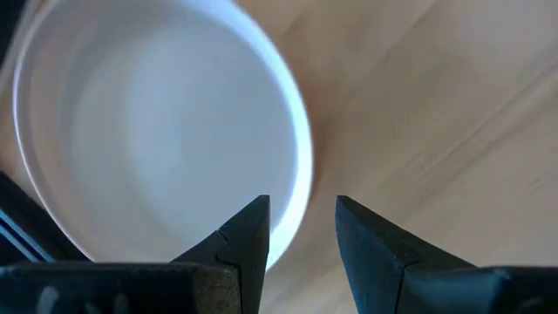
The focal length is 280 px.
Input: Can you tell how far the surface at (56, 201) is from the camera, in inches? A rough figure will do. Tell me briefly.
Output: The z-distance from the camera to the surface at (56, 201) is 8 in.
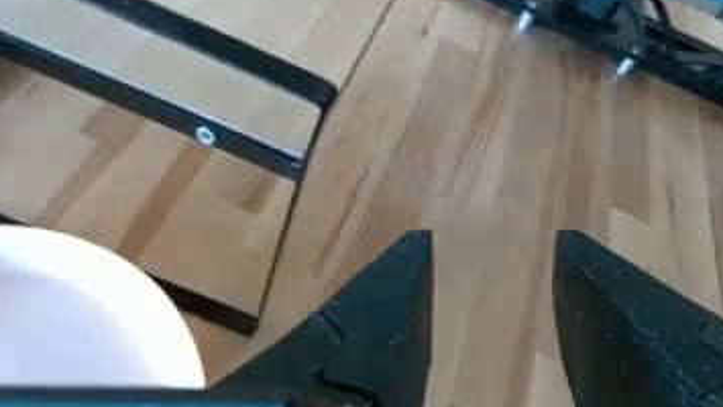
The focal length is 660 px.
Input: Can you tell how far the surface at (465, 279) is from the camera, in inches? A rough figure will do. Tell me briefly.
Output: The z-distance from the camera to the surface at (465, 279) is 16 in.
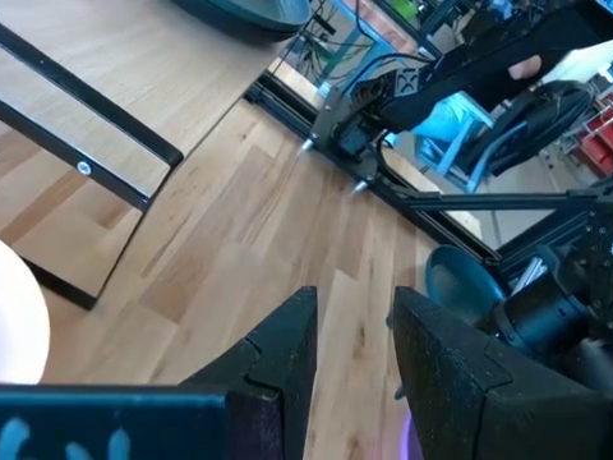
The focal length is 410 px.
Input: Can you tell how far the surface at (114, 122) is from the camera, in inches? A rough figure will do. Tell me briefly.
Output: The z-distance from the camera to the surface at (114, 122) is 7 in.
